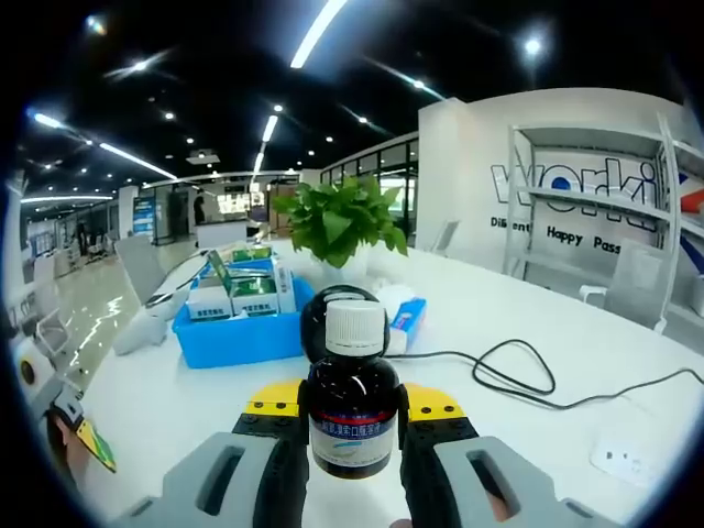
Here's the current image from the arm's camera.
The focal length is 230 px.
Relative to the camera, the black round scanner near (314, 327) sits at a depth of 211 mm.
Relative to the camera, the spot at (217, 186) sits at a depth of 5292 mm.
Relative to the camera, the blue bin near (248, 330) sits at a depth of 282 mm.
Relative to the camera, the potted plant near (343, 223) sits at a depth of 524 mm.
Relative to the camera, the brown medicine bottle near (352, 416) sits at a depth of 82 mm.
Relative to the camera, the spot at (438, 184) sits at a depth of 2775 mm.
